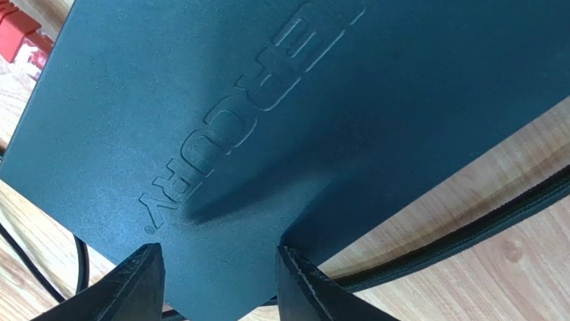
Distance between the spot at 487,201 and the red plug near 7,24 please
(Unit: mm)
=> 154
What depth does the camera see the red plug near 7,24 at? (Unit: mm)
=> 139
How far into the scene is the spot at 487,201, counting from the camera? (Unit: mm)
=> 155
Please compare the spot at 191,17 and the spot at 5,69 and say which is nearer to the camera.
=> spot at 191,17
